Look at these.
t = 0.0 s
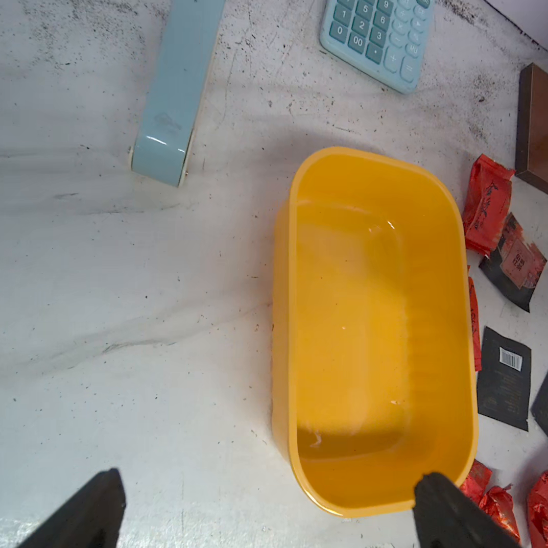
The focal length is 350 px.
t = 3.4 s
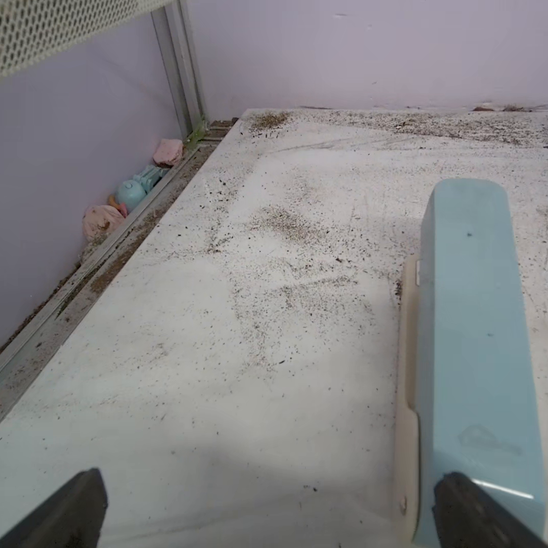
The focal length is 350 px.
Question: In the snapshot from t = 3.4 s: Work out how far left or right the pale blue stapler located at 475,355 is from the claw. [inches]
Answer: 2.8 in to the right, approximately.

